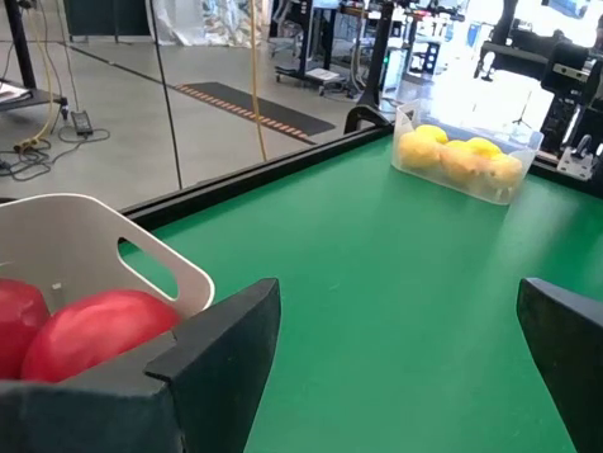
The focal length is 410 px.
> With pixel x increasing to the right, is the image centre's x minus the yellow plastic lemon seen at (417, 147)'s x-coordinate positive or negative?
negative
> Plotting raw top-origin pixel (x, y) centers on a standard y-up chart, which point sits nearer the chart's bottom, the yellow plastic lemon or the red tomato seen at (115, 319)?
the yellow plastic lemon
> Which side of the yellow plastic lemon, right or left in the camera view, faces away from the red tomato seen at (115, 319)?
right
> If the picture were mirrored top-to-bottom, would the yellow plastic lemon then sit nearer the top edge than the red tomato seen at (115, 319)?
no
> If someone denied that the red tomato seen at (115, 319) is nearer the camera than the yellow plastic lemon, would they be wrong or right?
wrong
